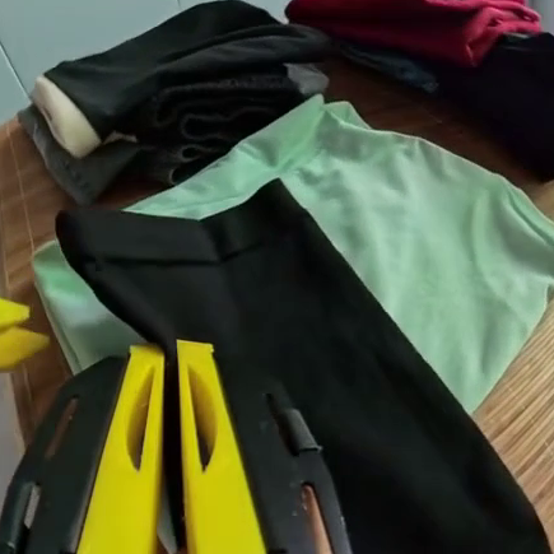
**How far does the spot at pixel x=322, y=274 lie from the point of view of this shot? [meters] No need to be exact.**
The depth is 0.33 m.

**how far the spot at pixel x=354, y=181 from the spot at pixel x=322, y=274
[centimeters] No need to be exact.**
Straight line: 17 cm.

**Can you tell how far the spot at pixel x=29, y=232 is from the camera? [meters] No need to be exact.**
The spot at pixel x=29, y=232 sits about 0.41 m away.

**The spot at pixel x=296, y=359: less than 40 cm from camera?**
yes

